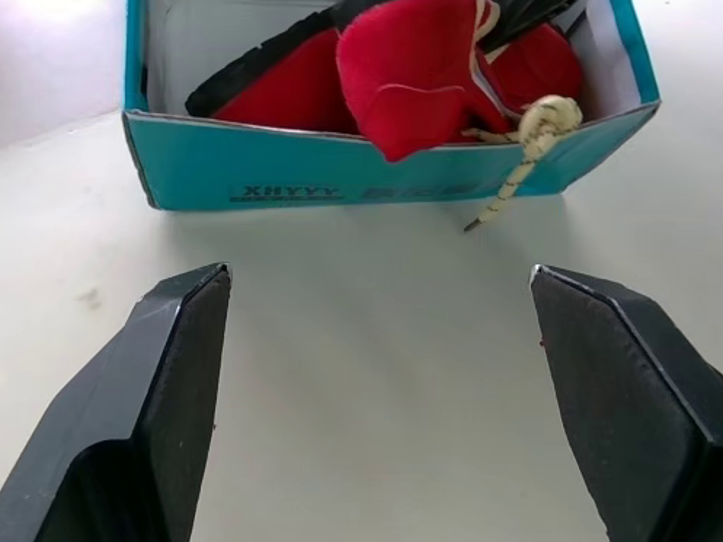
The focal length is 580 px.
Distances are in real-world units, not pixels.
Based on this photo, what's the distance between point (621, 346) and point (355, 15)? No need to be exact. As the crow flies, point (621, 346) to point (355, 15) is 17 cm.
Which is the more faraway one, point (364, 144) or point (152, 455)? From the camera's viewpoint, the farther of point (364, 144) and point (152, 455) is point (364, 144).
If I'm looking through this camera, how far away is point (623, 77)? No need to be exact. Point (623, 77) is at a depth of 25 cm.
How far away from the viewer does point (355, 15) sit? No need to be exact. Looking through the camera, point (355, 15) is about 21 cm away.
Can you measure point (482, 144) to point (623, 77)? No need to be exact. The actual distance between point (482, 144) and point (623, 77) is close to 8 cm.
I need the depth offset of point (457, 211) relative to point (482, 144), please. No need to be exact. Point (457, 211) is farther from the camera than point (482, 144) by 5 cm.
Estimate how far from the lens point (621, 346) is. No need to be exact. Point (621, 346) has a depth from the camera of 8 cm.
